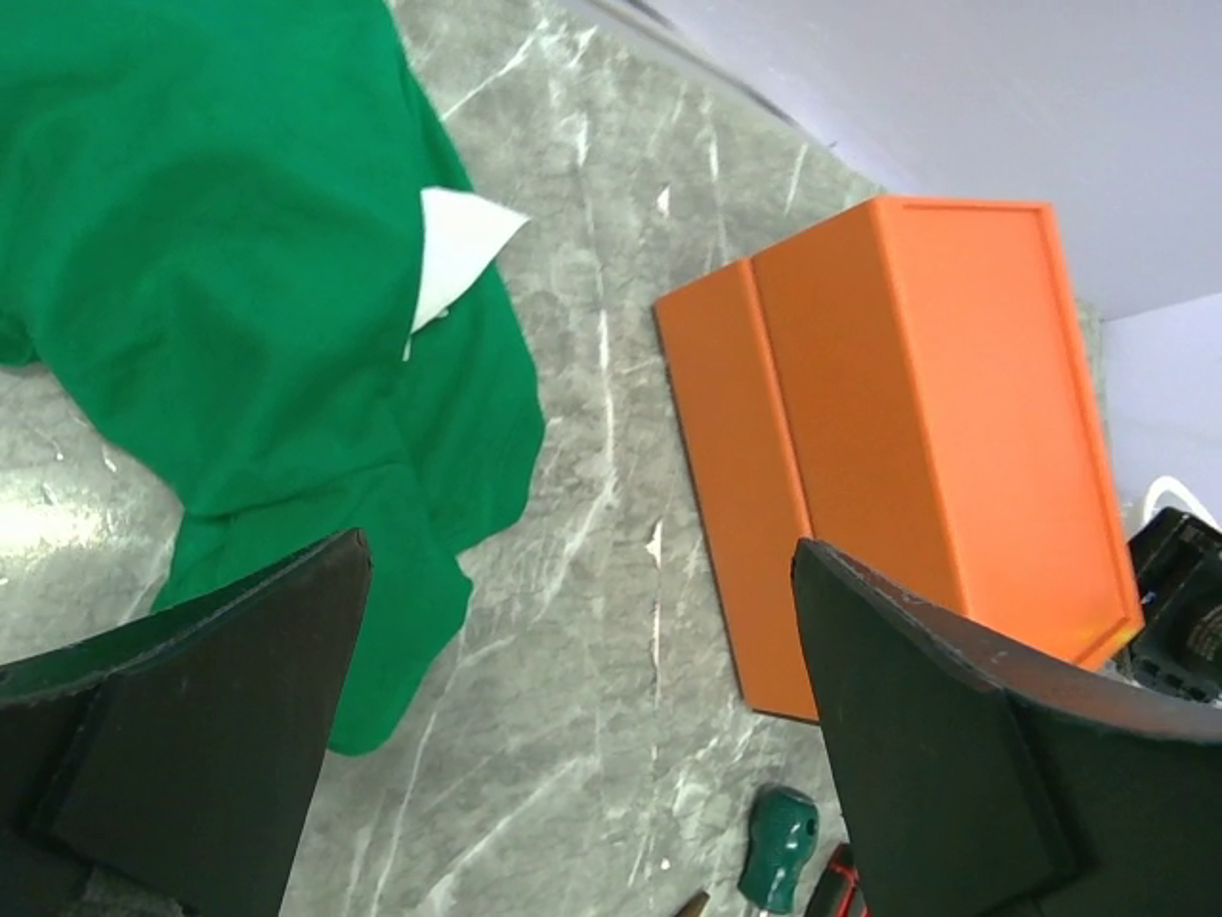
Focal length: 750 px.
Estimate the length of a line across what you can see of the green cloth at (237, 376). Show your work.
Real size: about 17.8 cm
Edge pixels: (58, 376), (533, 376)
Size in pixels = 533 - 58 = 475 px
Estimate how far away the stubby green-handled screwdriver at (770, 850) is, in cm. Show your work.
Real size: about 3.1 cm
Edge pixels: (749, 845), (808, 860)
Size in pixels = sqrt((808 - 749)^2 + (860 - 845)^2) = 61 px
Distance from the camera = focal length * real size / size in pixels = 750 * 3.1 / 61 = 38.1 cm
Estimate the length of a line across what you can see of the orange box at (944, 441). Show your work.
Real size: about 21.0 cm
Edge pixels: (697, 495), (1095, 409)
Size in pixels = sqrt((1095 - 697)^2 + (495 - 409)^2) = 407 px
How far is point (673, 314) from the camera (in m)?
0.397
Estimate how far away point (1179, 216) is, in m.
0.613
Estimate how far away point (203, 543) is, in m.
0.253
